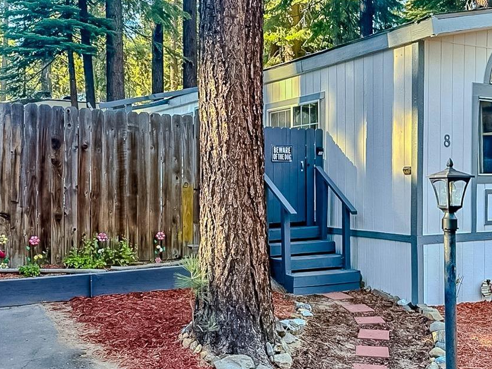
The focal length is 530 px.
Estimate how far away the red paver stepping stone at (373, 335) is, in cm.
493.8
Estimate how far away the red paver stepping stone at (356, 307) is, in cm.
581.2
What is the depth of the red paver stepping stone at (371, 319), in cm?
538.3
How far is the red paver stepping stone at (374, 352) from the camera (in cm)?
449.2
